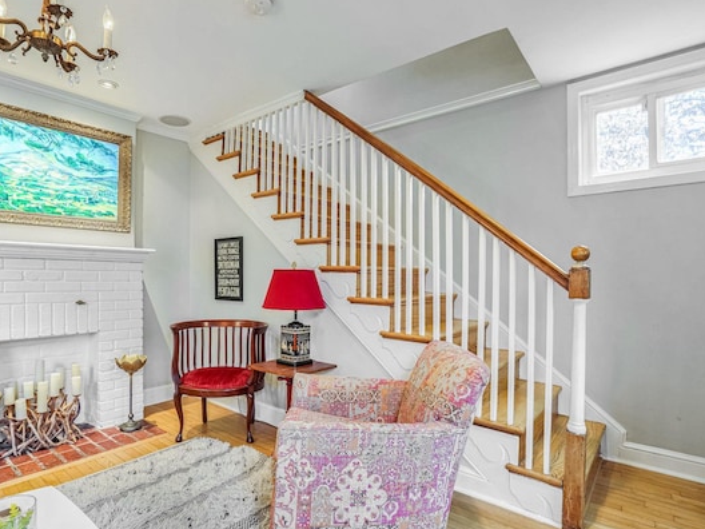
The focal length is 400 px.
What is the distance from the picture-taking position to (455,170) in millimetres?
3343

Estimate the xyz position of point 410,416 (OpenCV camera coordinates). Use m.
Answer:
(0.25, 0.66, 1.76)

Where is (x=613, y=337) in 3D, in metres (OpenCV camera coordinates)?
(1.70, 0.48, 2.74)

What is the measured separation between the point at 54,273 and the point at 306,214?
75.0 inches

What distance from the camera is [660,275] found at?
2.60 metres

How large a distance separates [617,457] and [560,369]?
0.61 metres

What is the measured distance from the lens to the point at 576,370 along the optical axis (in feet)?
6.50

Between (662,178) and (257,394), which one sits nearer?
(662,178)

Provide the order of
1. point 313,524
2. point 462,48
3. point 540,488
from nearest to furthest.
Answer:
point 313,524
point 540,488
point 462,48

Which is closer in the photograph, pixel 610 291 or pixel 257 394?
pixel 610 291

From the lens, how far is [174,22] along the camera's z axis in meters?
2.16

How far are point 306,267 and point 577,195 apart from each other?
1947mm

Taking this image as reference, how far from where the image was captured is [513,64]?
305 centimetres

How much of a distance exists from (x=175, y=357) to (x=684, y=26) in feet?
12.2

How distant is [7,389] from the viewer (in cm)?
259

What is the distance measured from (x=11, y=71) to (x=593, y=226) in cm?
414

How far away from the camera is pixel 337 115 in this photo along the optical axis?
2.90m

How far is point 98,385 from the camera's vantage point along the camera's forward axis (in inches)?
120

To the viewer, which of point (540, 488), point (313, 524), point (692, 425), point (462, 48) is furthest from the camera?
point (462, 48)

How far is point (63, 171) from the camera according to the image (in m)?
3.01

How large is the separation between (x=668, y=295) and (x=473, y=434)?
151cm

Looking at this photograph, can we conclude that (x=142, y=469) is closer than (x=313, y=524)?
No

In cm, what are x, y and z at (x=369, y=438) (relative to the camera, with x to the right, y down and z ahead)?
(5, 61, 140)
